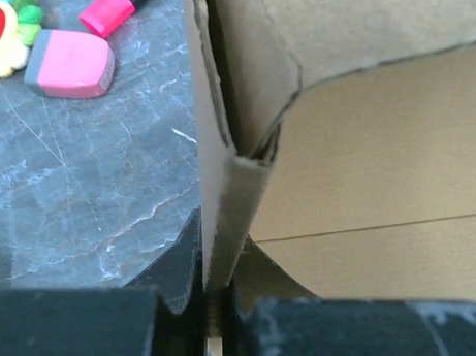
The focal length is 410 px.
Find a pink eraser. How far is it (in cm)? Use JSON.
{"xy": [69, 63], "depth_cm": 26.7}
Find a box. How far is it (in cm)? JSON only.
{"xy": [368, 52], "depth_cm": 4.8}
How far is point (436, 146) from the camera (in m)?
0.166
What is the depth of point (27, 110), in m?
0.282
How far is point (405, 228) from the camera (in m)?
0.214
